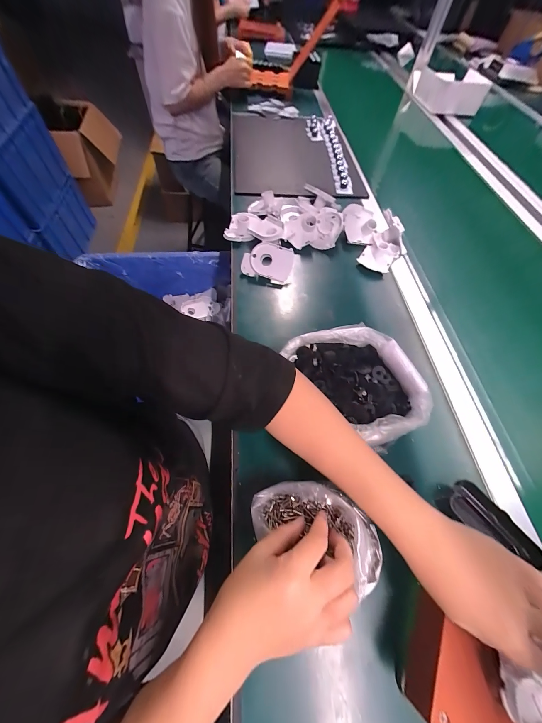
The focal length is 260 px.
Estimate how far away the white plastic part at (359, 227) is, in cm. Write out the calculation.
Opposite edges: (359, 205), (359, 245)
Real size ≈ 9.3 cm
Apparent size = 245 - 205 = 40 px
Depth = focal length · real size / apparent size = 260 · 9.3 / 40 = 60.5 cm
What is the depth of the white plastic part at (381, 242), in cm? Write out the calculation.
Opposite edges: (397, 216), (368, 269)
Real size ≈ 13.5 cm
Apparent size = √((397 - 368)² + (269 - 216)²) = 60 px
Depth = focal length · real size / apparent size = 260 · 13.5 / 60 = 58.5 cm
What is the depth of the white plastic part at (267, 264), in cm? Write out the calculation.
Opposite edges: (244, 255), (293, 270)
Real size ≈ 10.7 cm
Apparent size = √((293 - 244)² + (270 - 255)²) = 51 px
Depth = focal length · real size / apparent size = 260 · 10.7 / 51 = 54.5 cm
